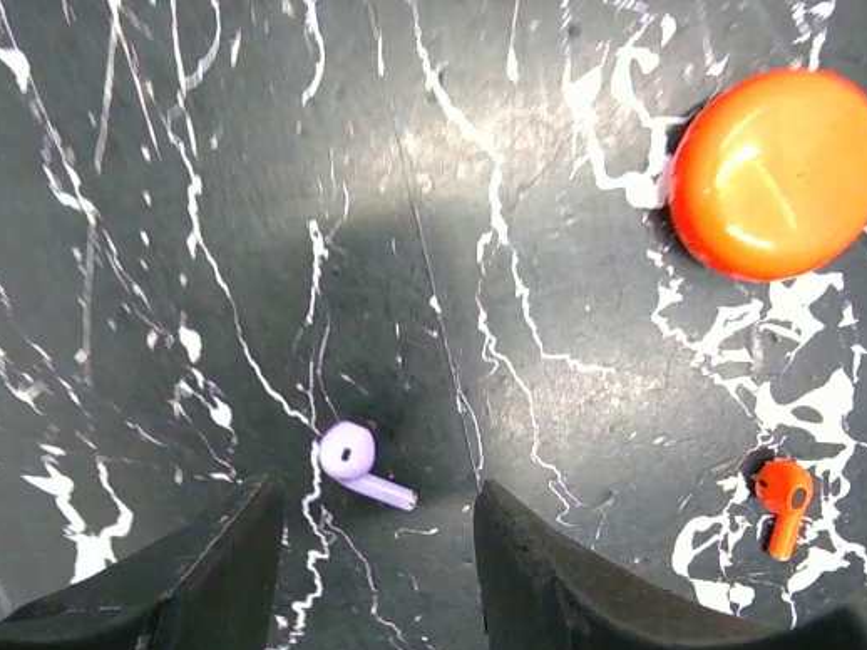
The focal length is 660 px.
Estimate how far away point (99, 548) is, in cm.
20.3
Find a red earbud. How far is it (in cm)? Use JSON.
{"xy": [784, 498], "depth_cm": 18.0}
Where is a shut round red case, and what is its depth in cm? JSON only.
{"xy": [777, 171], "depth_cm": 15.1}
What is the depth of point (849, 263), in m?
0.177
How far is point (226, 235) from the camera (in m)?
0.178
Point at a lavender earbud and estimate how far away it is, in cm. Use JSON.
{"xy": [359, 463], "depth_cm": 18.2}
